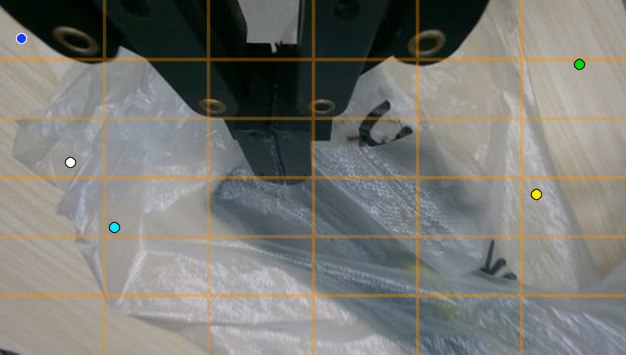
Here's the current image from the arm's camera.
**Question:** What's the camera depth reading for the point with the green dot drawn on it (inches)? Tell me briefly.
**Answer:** Roughly 6.8 inches from the viewpoint.

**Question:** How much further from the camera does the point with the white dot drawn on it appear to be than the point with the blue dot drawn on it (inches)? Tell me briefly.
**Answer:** 1.1 inches, approximately.

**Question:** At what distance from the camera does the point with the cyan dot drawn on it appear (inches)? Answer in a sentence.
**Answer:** It's about 8.7 inches away.

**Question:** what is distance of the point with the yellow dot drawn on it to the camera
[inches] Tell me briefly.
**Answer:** Around 7.7 inches.

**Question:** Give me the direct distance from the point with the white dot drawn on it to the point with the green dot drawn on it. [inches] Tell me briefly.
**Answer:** approx 12.0 inches

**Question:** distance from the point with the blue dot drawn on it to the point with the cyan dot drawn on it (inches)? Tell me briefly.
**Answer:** Estimated: 4.8 inches.

